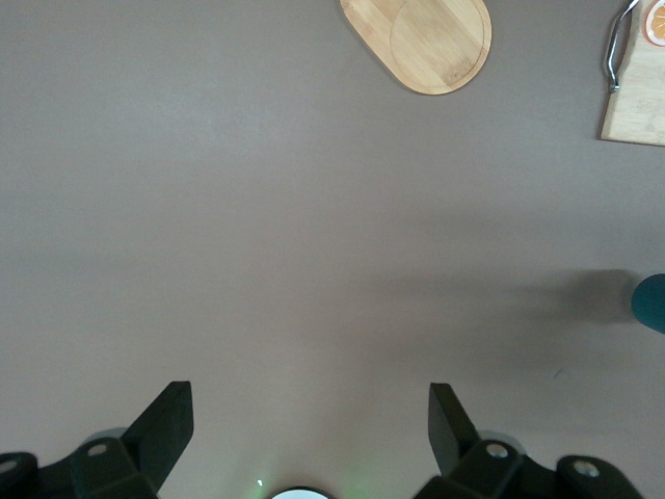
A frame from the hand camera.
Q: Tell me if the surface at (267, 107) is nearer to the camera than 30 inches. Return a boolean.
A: True
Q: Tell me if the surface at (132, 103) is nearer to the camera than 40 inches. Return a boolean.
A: True
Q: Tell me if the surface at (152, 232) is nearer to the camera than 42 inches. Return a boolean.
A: True
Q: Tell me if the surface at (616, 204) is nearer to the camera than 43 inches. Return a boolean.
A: True
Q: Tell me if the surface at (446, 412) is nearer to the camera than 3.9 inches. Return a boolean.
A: False
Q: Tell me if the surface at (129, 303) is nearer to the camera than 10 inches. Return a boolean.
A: False
